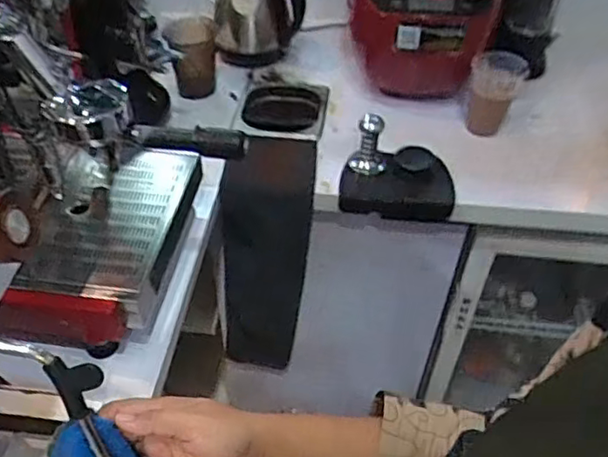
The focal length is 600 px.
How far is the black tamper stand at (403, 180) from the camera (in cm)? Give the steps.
Opposite edges: (339, 183), (455, 188)
Physical size ≈ 18.4 cm
Apparent size = √((455 - 339)² + (188 - 183)²) = 116 px
Distance = focal length · physical size / apparent size = 600 · 18.4 / 116 = 95.2 cm
